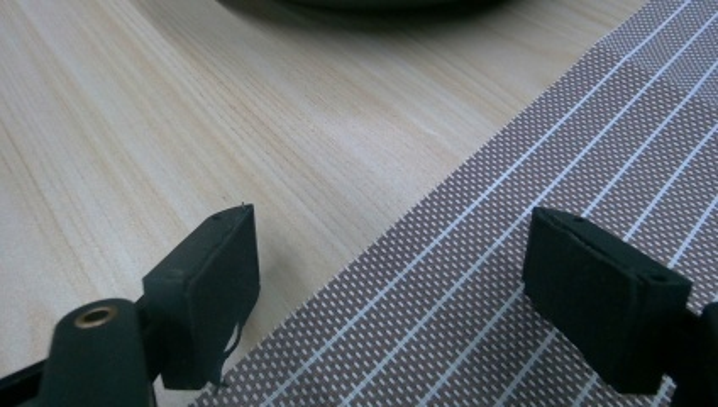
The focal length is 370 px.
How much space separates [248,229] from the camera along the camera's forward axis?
0.272 ft

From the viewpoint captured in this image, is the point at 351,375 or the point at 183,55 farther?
the point at 183,55

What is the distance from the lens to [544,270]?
3.24 inches

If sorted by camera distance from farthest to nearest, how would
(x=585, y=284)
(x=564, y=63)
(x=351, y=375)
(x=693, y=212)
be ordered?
(x=564, y=63) → (x=693, y=212) → (x=351, y=375) → (x=585, y=284)

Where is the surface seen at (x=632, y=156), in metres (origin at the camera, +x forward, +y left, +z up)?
(0.124, -0.093, 0.016)

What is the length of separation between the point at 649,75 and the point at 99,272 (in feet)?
0.670

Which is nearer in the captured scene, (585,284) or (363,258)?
(585,284)

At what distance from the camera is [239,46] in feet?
0.499

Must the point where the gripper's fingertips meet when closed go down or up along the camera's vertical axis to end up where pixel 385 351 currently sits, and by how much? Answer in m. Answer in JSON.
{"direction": "down", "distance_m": 0.030}

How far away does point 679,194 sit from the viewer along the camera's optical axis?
0.117 meters

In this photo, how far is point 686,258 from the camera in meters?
0.106

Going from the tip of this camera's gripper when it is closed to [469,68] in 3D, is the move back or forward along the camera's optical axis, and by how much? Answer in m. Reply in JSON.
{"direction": "forward", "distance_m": 0.033}

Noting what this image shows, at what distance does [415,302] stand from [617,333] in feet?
0.155

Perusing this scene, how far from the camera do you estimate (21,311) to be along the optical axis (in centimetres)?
10.0

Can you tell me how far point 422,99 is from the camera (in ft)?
0.451

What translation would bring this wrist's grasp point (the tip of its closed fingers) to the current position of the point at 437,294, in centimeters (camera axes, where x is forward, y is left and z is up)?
(-1.1, -1.3, -1.6)

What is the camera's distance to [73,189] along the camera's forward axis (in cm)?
11.9

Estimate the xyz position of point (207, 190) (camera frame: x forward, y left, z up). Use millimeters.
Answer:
(118, 48, 4)

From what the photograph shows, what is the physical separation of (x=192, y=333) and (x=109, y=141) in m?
0.099

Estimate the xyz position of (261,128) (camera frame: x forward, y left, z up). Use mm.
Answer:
(131, 34, 27)

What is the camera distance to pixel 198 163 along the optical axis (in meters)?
0.123

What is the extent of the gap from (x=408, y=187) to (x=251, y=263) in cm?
5.7

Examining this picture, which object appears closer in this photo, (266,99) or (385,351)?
(385,351)

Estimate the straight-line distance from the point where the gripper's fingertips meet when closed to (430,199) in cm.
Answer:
1.8

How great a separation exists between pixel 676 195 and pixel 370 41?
0.402ft

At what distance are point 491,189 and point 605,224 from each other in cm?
3.5

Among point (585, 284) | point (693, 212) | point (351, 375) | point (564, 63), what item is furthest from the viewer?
point (564, 63)
